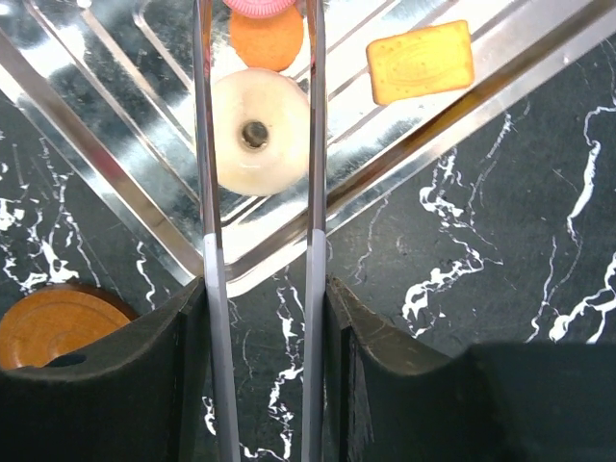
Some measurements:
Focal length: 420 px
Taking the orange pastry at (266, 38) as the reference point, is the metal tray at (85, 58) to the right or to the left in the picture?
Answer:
left
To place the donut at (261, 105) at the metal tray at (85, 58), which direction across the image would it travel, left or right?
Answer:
left
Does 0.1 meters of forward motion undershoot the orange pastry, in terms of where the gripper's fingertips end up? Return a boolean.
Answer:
true
